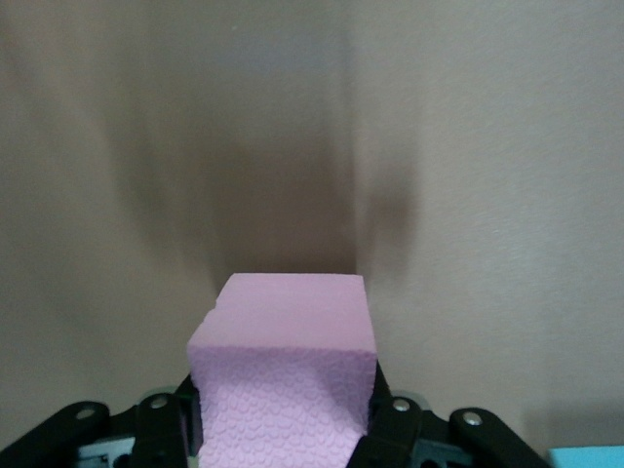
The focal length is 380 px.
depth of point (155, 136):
185 mm.
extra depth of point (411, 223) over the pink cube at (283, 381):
57 mm.
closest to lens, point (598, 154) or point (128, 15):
Point (598, 154).
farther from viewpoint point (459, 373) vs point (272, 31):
Point (459, 373).
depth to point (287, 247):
188 mm.
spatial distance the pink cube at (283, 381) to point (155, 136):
136 mm.
